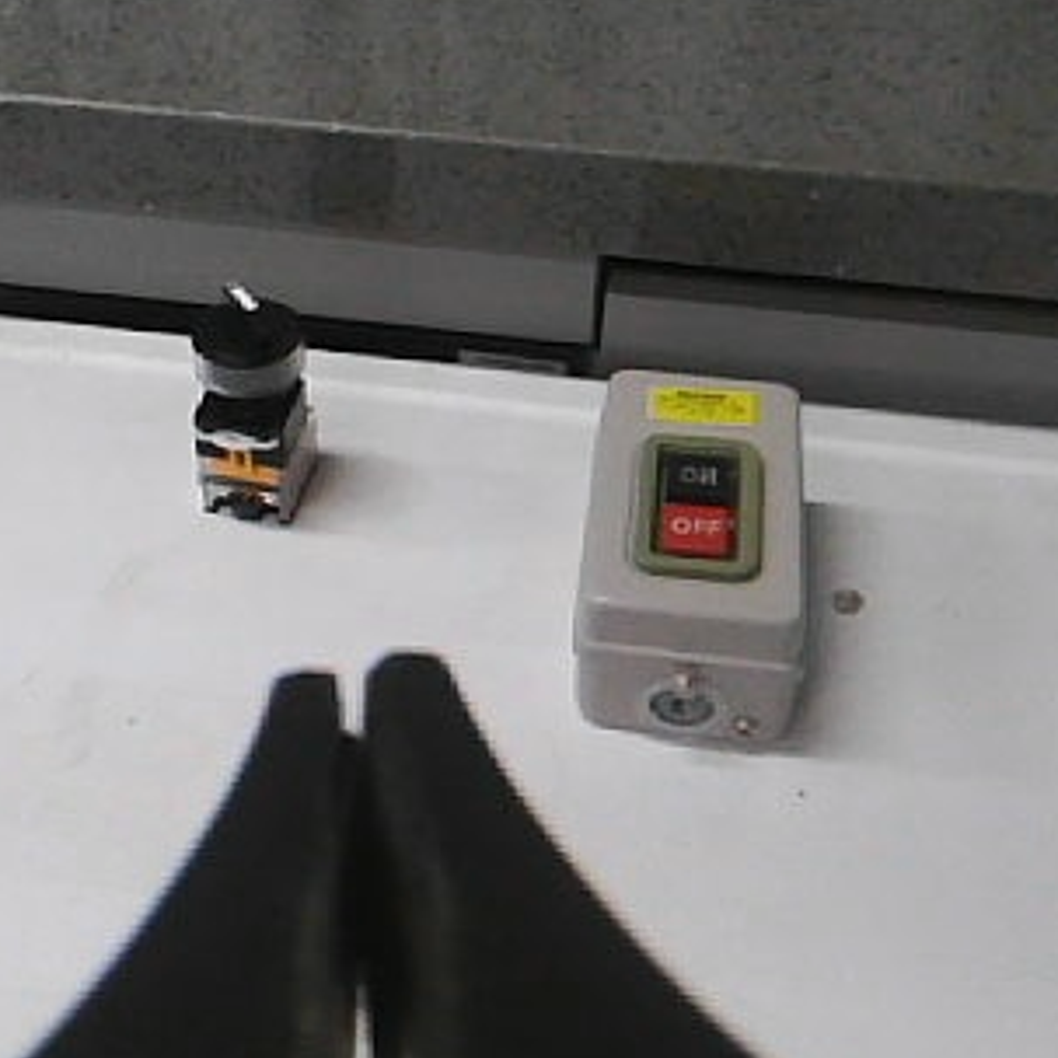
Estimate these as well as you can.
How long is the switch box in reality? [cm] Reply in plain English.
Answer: 10.4 centimeters.
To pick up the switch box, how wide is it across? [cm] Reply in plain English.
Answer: My estimate is 5.6 centimeters.
